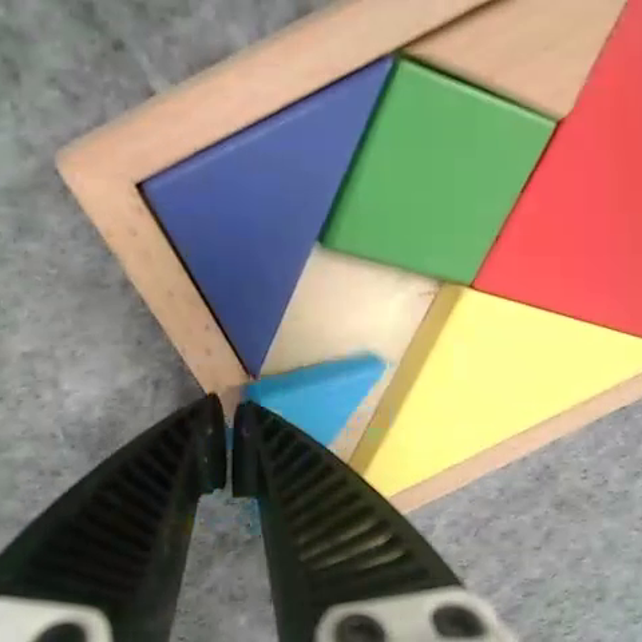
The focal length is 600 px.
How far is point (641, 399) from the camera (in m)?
0.18
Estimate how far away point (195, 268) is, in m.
0.12
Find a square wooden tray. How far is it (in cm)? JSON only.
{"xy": [169, 121], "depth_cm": 10.5}
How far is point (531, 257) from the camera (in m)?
0.14
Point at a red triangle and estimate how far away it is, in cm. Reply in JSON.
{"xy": [609, 201], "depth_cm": 13.6}
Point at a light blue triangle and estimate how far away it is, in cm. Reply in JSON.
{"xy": [321, 391], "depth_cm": 14.1}
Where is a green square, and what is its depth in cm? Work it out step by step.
Pixel: (435, 175)
Endpoints: (400, 265), (477, 89)
Size in the image = sqrt((477 - 400)^2 + (265 - 89)^2) = 192 px
True size: about 3.7 cm
Distance = focal length * true size / size in the image = 600 * 3.7 / 192 = 11.6 cm
